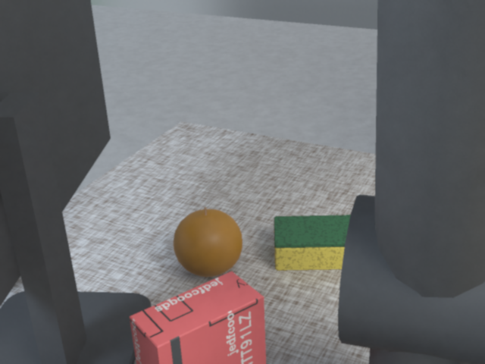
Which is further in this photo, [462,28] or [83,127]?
[83,127]

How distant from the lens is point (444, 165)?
0.335m

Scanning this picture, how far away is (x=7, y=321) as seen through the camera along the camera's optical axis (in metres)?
0.721

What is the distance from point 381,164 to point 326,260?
429mm

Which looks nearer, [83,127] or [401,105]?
[401,105]

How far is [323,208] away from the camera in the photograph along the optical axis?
928 mm

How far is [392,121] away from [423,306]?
0.137m

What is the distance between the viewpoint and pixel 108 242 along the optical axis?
87.2 cm

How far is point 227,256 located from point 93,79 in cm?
26.1

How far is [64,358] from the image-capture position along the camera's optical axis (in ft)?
2.064

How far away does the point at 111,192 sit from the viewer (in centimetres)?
99.5

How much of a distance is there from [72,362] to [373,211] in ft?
1.177

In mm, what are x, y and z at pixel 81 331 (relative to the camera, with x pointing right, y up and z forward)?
(-163, -151, 672)

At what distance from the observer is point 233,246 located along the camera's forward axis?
76.4 centimetres

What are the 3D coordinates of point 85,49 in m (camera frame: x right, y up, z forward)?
(-0.178, 0.150, 0.755)

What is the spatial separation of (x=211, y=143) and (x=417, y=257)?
2.518 feet

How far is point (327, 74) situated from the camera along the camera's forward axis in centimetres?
395.3

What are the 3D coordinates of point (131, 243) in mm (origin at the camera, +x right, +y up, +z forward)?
(-145, -80, 868)

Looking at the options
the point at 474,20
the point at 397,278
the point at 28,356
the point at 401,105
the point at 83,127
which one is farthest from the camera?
the point at 83,127

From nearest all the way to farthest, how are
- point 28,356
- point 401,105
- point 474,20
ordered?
1. point 474,20
2. point 401,105
3. point 28,356

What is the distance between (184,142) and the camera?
1.144m

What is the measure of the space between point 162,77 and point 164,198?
10.321 feet

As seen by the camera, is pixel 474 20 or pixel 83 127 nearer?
pixel 474 20
